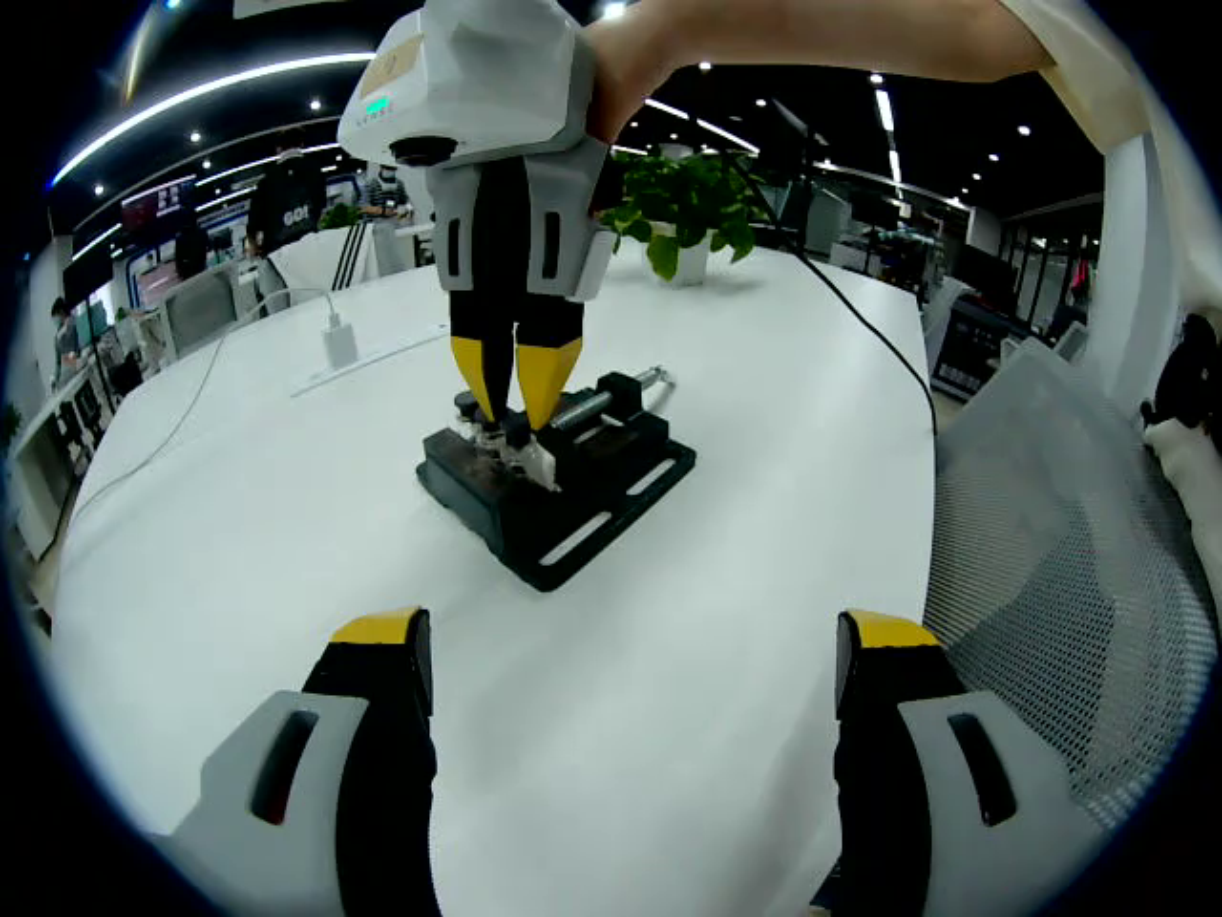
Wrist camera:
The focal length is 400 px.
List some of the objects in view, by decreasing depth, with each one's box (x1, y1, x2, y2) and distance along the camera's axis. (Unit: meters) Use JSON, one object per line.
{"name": "green potted plant", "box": [319, 203, 361, 229], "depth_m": 2.219}
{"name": "green potted plant", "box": [601, 153, 764, 285], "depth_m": 0.653}
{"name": "white power adapter", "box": [323, 311, 357, 371], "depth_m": 0.370}
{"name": "black bench vise", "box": [416, 367, 695, 592], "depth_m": 0.248}

